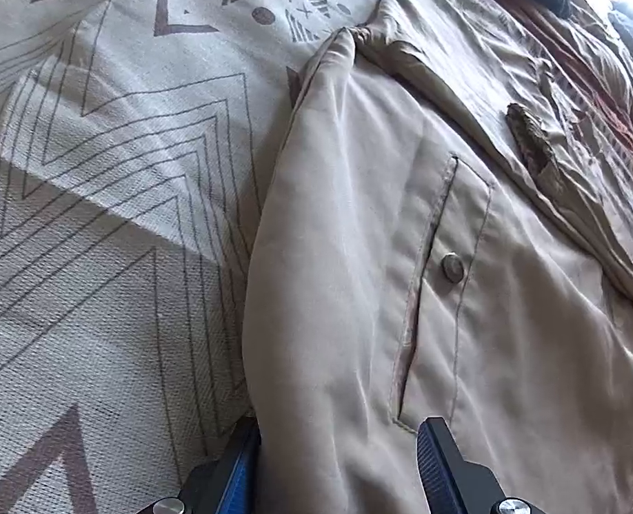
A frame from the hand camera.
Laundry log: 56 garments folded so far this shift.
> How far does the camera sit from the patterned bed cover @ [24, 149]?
Close to 0.110 meters.
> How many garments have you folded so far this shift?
I have folded 56 garments so far this shift.
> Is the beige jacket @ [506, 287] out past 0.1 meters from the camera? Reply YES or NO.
YES
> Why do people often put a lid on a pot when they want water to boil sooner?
The lid traps heat and steam, so the water warms up faster.
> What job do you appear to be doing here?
Handling or folding a garment
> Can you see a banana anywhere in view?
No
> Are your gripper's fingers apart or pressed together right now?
Apart, so it's open
